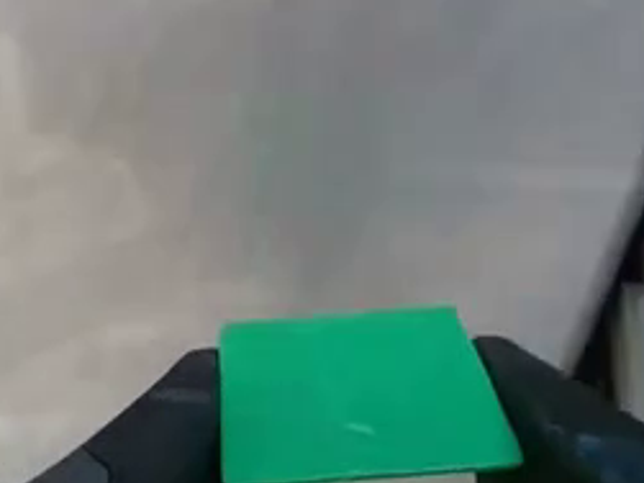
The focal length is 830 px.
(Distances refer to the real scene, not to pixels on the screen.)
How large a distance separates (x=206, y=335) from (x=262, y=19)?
5.7cm

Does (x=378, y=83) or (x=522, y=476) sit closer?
(x=522, y=476)

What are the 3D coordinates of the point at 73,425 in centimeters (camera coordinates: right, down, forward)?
(-4.7, 3.5, 15.3)

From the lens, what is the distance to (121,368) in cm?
14.8

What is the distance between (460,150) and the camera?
0.136m

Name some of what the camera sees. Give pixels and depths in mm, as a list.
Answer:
- green block [360, 396]: 92 mm

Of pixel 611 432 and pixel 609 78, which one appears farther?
pixel 609 78

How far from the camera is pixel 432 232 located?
14.4cm

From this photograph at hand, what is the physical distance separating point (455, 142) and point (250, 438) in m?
0.067

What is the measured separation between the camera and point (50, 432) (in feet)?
0.503

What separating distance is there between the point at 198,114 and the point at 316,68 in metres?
0.019

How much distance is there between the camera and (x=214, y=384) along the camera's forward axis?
8.9 cm

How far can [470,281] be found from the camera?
0.152 meters

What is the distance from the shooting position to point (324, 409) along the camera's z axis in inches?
3.57

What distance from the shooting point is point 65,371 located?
146 millimetres

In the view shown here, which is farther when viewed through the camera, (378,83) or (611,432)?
(378,83)

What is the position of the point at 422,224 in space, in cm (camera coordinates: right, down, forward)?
(1.6, -0.3, 14.2)

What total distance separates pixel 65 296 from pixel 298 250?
0.133 ft
